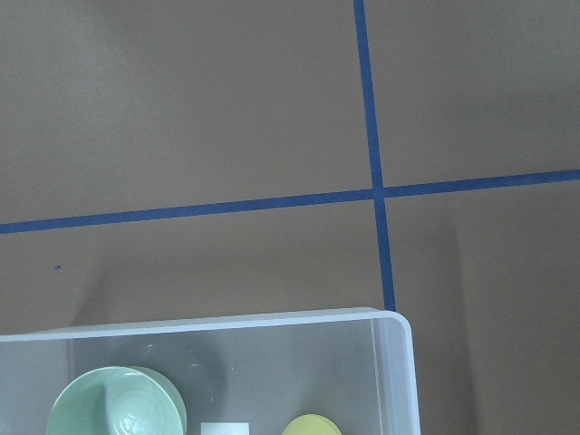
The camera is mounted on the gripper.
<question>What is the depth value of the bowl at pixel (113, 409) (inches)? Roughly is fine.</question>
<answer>16 in</answer>
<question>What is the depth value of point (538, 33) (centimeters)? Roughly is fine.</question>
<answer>40 cm</answer>
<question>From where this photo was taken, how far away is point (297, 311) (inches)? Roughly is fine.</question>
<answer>16 in</answer>
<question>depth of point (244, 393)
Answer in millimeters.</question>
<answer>392 mm</answer>
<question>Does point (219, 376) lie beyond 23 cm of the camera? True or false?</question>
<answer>true</answer>
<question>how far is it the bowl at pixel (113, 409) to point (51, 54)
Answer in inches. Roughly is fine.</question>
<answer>14 in</answer>
